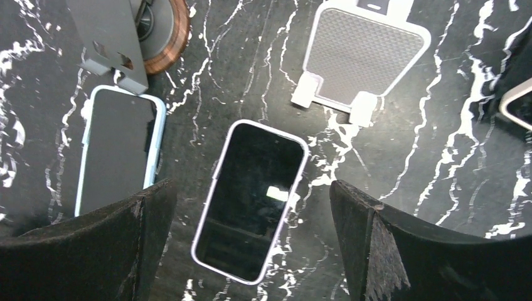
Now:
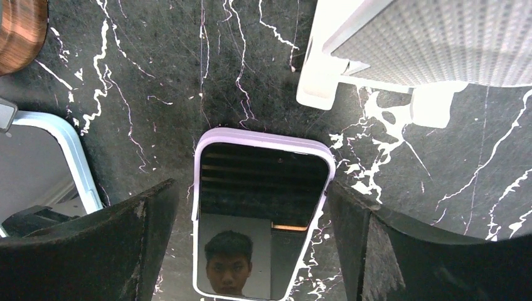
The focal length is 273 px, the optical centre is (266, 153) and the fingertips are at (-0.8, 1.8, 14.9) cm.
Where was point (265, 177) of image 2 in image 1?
[266, 153]
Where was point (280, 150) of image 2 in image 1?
[277, 134]
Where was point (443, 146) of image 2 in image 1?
[376, 155]
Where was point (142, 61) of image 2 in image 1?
[217, 79]
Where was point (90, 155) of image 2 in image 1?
[165, 128]
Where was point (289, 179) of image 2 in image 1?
[280, 156]
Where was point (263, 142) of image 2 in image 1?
[269, 128]
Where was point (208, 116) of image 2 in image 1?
[242, 114]
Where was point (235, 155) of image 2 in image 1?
[252, 134]
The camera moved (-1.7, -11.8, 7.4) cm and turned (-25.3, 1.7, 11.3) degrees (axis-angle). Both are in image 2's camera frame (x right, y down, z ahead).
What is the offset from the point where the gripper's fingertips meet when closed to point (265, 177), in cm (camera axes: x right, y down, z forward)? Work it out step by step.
In image 1: (266, 153)
Lens distortion: small
Without the rotation = (266, 153) rotated by (25.3, -1.7, -11.3) degrees = (244, 26)
Disparity in y = 26 - 177 = -151 px
Pixels from centre = 26 - 153 = -127 px
Depth = (focal length · move down - pixels from centre · move ahead) / disparity = (273 · (-11.8) - (-127) · 7.4) / (-151) = (-3221.4 - (-939.8)) / (-151) = -2281.6 / (-151) = 15.1 cm
Right of the camera = (x - centre x) · depth / focal length = (265 - 266) · 15.1 / 273 = -0.1 cm
Down from the camera = (y - centre y) · depth / focal length = (177 - 153) · 15.1 / 273 = 1.3 cm
From the fingertips = (right, down, depth) - fingertips = (-0.1, 1.3, 15.1) - (-0.8, 1.8, 14.9) = (0.7, -0.5, 0.2) cm
Between the fingers? yes
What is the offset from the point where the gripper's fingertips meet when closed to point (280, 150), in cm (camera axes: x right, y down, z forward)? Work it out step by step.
In image 1: (277, 134)
Lens distortion: small
Without the rotation = (277, 134) rotated by (25.3, -1.7, -11.3) degrees = (252, 0)
Disparity in y = 0 - 150 = -150 px
Pixels from centre = 0 - 153 = -153 px
Depth = (focal length · move down - pixels from centre · move ahead) / disparity = (273 · (-11.8) - (-153) · 7.4) / (-150) = (-3221.4 - (-1132.2)) / (-150) = -2089.2 / (-150) = 13.9 cm
Right of the camera = (x - centre x) · depth / focal length = (280 - 266) · 13.9 / 273 = 0.7 cm
Down from the camera = (y - centre y) · depth / focal length = (150 - 153) · 13.9 / 273 = -0.2 cm
From the fingertips = (right, down, depth) - fingertips = (0.7, -0.2, 13.9) - (-0.8, 1.8, 14.9) = (1.5, -2.0, -1.0) cm
Between the fingers? no
